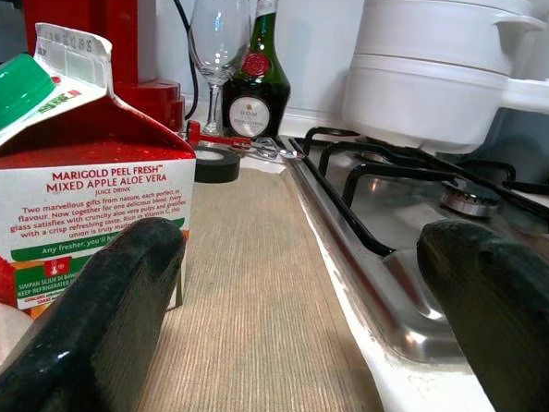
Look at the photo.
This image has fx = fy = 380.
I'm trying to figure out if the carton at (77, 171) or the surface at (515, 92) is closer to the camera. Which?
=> carton at (77, 171)
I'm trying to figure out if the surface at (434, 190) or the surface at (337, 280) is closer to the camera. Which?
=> surface at (337, 280)
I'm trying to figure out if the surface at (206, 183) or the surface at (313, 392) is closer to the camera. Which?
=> surface at (313, 392)
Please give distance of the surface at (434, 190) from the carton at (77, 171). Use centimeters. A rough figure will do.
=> 33
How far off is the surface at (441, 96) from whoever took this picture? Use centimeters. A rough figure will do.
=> 41
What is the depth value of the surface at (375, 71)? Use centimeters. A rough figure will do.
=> 44
